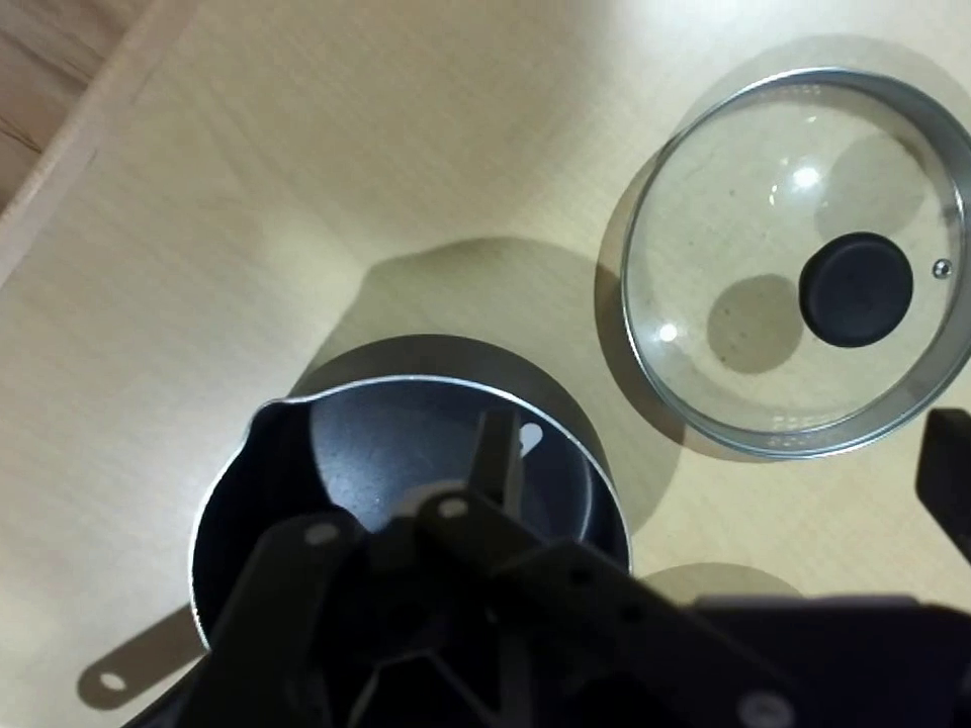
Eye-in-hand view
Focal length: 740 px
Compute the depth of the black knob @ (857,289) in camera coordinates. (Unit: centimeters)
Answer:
35.0cm
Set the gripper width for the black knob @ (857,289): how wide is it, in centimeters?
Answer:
5.4cm
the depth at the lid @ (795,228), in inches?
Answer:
16.5in
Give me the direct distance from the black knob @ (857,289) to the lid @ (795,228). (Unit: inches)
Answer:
3.2in
